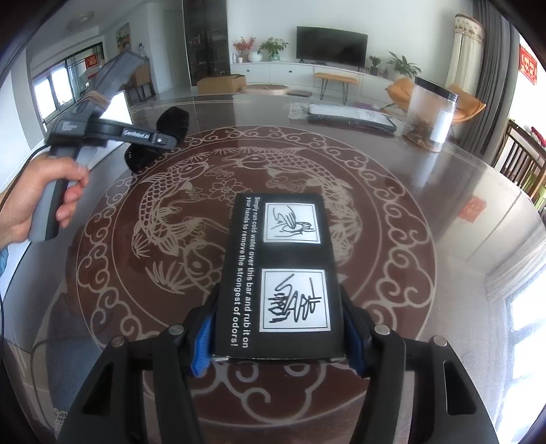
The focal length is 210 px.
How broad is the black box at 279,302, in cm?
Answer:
~5.5 centimeters
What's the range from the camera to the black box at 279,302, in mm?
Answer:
~89 millimeters
